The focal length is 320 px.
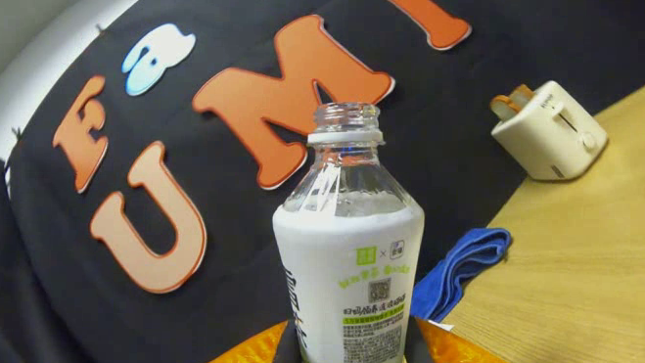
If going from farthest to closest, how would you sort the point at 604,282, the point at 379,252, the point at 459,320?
the point at 459,320, the point at 604,282, the point at 379,252

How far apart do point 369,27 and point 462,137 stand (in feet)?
1.178

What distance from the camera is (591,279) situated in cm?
21.3

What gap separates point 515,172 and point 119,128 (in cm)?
93.1

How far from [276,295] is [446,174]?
1.451ft

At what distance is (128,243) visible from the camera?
22.72 inches

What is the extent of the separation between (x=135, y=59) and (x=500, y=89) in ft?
3.090

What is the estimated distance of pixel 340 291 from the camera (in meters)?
0.096

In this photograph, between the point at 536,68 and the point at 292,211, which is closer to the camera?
the point at 292,211

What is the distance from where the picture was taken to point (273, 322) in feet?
1.831

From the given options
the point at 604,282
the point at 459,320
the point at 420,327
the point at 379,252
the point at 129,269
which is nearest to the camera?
the point at 379,252

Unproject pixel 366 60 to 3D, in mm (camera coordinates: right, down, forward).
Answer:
(92, -303, 635)

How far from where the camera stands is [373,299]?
9.8 cm

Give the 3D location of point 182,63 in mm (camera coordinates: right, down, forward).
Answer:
(-341, -320, 649)

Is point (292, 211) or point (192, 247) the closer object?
point (292, 211)

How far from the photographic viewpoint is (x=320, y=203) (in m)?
0.100

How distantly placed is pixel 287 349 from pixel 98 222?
702 mm

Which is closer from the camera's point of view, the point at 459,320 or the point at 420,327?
the point at 420,327

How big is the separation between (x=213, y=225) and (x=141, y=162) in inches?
9.29

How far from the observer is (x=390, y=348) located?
0.106m

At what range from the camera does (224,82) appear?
0.618 m

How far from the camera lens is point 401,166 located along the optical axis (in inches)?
23.96

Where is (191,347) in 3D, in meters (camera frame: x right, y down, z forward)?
(-0.289, 0.397, 0.538)
